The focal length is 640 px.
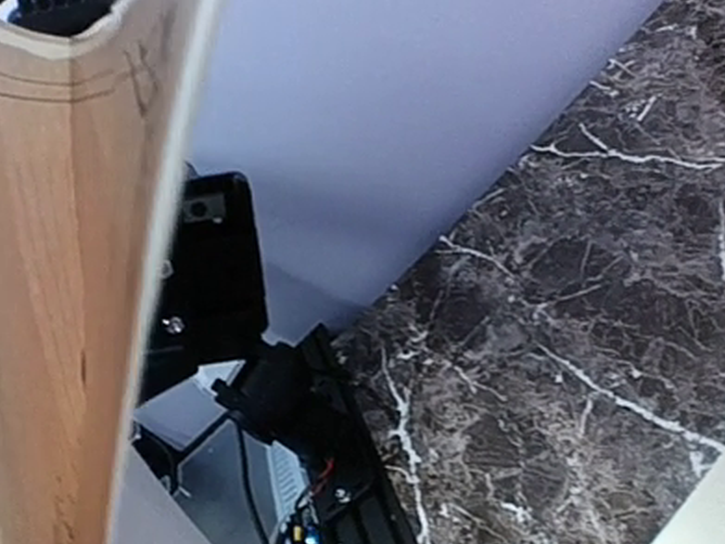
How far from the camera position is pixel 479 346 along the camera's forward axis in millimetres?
606

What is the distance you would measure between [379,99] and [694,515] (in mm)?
563

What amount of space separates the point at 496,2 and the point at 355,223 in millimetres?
332

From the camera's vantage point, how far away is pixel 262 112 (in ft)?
2.327

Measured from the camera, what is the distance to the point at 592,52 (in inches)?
31.38

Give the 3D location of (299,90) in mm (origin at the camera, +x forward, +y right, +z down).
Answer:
(711, -70, -210)

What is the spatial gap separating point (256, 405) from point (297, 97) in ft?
1.176

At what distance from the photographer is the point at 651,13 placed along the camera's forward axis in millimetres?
748

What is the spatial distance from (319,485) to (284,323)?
0.863ft

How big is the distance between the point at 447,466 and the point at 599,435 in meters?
0.141

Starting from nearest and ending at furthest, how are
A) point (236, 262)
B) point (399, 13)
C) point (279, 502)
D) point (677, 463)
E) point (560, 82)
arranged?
1. point (236, 262)
2. point (677, 463)
3. point (279, 502)
4. point (399, 13)
5. point (560, 82)

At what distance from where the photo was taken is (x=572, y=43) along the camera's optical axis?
783 millimetres

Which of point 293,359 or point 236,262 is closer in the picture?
point 236,262

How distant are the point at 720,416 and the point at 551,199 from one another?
338 millimetres

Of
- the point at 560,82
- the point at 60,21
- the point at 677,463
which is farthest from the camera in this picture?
the point at 560,82

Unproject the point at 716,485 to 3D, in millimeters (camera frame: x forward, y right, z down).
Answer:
(349, 229, 133)

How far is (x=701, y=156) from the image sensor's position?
0.541m

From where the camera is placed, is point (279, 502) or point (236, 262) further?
point (279, 502)

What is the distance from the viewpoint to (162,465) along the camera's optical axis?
84.7 cm

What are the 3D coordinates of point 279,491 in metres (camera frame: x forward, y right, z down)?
(0.657, -0.086, 0.237)

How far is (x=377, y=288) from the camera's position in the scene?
2.772 ft

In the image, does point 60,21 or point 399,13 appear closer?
point 60,21

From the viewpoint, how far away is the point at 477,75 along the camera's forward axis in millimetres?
763
